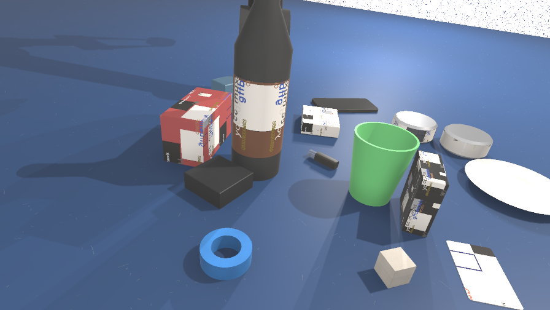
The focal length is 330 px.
The distance of the plug at <323, 159> from the box at <423, 193> is about 0.180 m.
The distance between the lens and the box at <423, 193> is 0.385 m.
The estimated distance from point <242, 143> to the phone at <345, 104> is 0.386 m.
The phone at <345, 104> is at a depth of 0.764 m.
The distance from the camera to point <418, 215> is 0.400 m.
